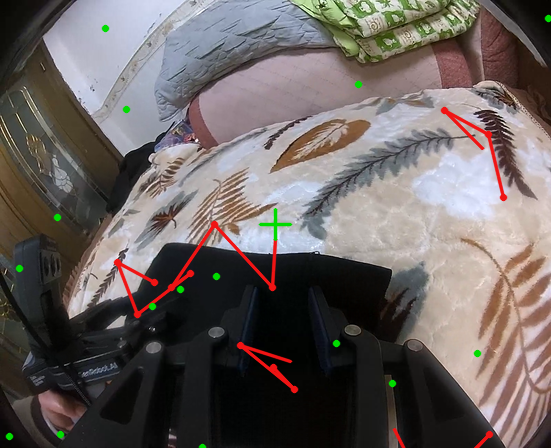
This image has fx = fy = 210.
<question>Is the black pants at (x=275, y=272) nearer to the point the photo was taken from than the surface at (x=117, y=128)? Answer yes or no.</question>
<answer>yes</answer>
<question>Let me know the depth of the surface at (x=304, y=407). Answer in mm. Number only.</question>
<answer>94</answer>
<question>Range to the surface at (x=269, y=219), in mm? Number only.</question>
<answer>232</answer>
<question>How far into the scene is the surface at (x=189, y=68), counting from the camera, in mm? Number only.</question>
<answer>399</answer>
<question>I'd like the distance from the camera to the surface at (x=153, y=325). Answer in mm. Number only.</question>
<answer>121</answer>
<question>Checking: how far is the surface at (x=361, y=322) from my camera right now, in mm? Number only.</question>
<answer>115</answer>
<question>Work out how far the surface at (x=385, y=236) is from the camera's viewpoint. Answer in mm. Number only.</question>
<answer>157</answer>
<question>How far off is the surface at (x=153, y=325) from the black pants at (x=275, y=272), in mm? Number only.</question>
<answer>96</answer>
